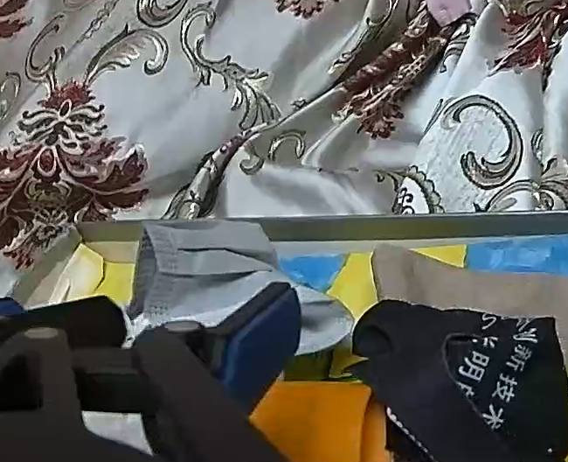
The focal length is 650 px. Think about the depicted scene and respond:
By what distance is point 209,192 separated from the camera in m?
0.465

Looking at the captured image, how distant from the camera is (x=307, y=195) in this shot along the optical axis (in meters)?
0.445

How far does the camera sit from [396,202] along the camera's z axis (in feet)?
1.277

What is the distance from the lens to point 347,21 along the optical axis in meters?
0.520

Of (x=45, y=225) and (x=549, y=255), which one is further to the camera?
(x=45, y=225)

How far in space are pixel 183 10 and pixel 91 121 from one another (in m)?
0.122

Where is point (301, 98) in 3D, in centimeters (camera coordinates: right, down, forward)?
(1.3, -10.4, 50.5)

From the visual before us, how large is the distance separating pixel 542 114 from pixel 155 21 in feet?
1.068

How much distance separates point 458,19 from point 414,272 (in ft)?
1.067

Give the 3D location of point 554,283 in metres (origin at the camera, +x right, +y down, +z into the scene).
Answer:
(0.122, 0.026, 0.279)

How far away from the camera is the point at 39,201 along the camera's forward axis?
49.1 cm

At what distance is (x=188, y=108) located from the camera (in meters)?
0.499

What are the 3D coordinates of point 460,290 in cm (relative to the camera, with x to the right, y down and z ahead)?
(8.1, 2.8, 29.3)

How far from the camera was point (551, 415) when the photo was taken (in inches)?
7.50

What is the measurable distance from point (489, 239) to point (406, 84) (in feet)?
0.779

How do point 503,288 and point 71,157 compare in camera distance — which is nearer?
point 503,288

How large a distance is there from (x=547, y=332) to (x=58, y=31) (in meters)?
0.522

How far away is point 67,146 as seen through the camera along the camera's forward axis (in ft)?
1.587

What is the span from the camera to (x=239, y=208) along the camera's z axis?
1.475 feet

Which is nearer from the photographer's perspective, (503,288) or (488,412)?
(488,412)

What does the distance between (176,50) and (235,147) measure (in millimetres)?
107

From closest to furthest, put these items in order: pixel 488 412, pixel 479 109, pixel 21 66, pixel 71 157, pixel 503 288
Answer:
pixel 488 412 < pixel 503 288 < pixel 479 109 < pixel 71 157 < pixel 21 66

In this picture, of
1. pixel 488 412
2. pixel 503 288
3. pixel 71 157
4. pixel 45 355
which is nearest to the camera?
pixel 45 355
